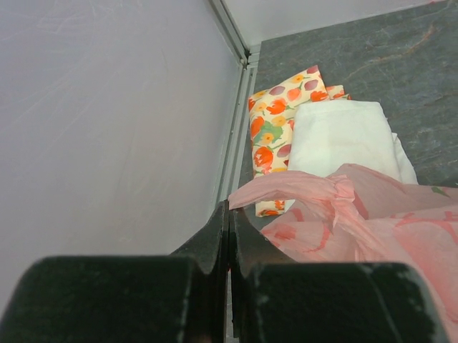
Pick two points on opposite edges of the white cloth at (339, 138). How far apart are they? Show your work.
Physical size ~ 16.9 cm
Edge pixels: (292, 135), (401, 143)
Apparent size = sqrt((401 - 292)**2 + (143 - 135)**2) = 109 px
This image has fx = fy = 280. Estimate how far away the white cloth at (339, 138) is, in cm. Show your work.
Distance = focal length * physical size / apparent size = 280 * 16.9 / 109 = 43.4 cm
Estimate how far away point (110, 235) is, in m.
0.376
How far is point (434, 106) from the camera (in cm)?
45.7
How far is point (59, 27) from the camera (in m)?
0.313
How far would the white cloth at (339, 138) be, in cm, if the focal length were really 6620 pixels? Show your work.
Distance = focal length * physical size / apparent size = 6620 * 16.9 / 109 = 1026.4 cm
